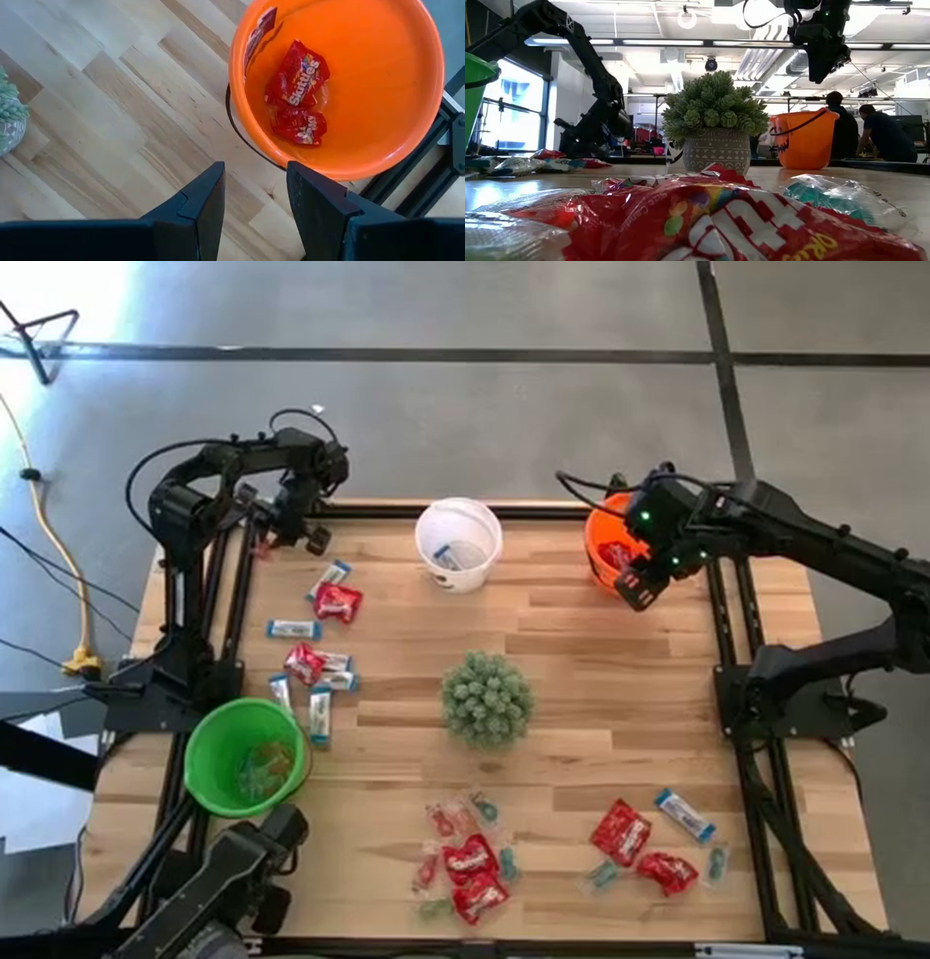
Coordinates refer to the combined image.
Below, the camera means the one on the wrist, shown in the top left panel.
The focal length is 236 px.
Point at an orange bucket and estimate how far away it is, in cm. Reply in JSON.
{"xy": [341, 86], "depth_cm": 28.3}
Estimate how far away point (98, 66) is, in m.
0.293
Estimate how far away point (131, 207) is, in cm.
29.9
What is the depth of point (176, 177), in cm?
30.2
